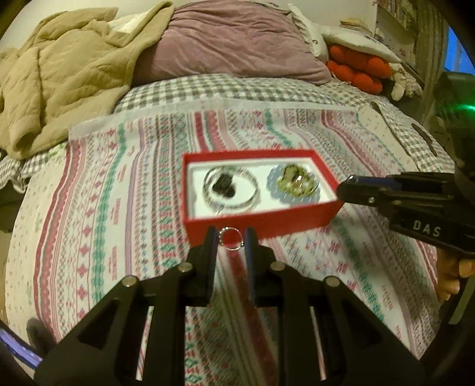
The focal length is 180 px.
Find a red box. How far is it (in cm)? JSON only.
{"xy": [276, 223], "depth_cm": 17.6}
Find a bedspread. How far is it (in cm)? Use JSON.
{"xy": [111, 220], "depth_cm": 19.5}
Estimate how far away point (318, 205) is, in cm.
16.9
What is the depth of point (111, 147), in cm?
30.6
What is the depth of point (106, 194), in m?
0.219
